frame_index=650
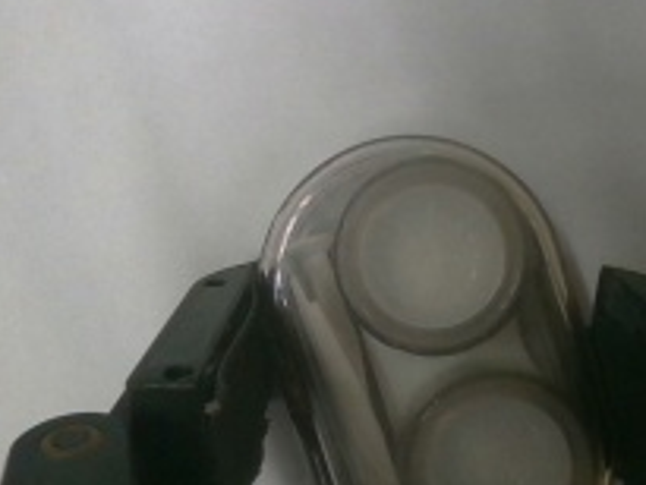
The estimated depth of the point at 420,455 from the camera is 9.0 cm.
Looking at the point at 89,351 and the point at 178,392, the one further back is the point at 89,351.
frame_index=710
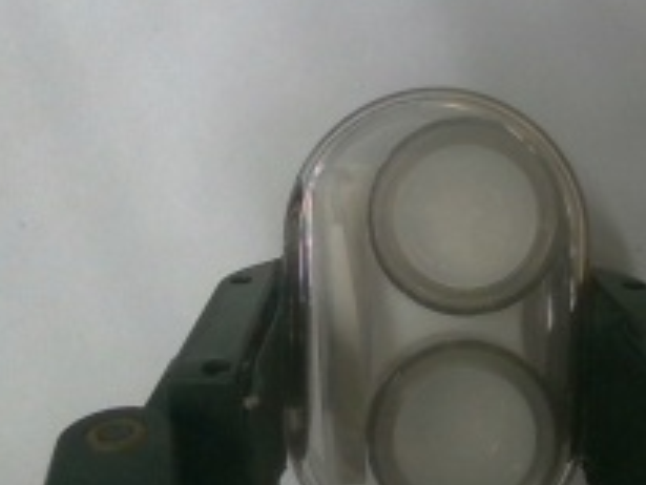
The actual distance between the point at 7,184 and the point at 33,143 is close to 1.0 cm.
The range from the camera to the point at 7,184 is 14.2 cm.
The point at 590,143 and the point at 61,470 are 10.8 cm apart.
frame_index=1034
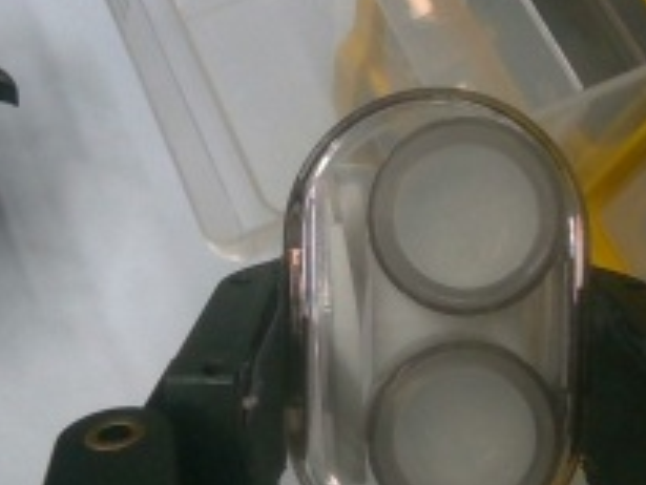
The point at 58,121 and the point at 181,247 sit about 12.1 cm from each other.
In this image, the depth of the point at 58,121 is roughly 46.0 cm.
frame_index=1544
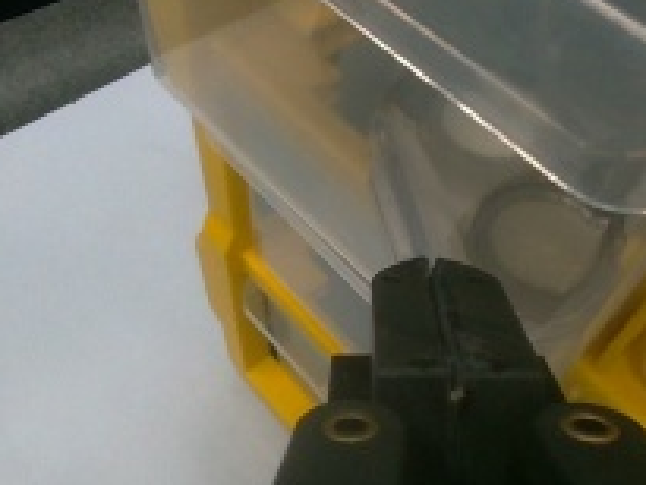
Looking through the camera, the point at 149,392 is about 34.7 cm away.
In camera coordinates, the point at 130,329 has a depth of 36.8 cm.
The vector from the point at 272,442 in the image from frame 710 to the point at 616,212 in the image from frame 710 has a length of 8.4 cm.
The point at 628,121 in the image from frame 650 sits 10.6 cm from the camera.
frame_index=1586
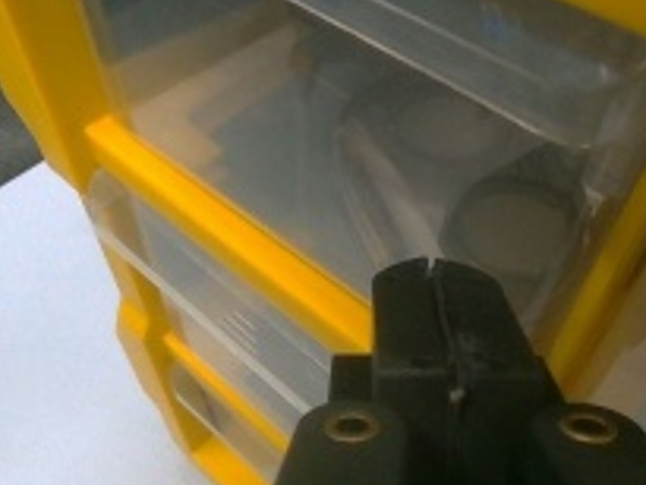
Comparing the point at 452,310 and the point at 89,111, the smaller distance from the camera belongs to the point at 452,310.
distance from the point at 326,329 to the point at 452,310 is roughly 3.5 cm
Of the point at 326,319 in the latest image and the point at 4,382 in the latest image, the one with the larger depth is the point at 4,382 in the latest image.
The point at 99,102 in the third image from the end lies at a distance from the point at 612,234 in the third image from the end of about 36.3 cm.
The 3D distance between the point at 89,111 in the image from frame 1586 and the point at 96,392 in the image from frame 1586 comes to 22.9 cm.
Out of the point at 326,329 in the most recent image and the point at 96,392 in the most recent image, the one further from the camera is the point at 96,392 in the most recent image.
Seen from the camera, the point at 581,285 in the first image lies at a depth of 10.5 cm.
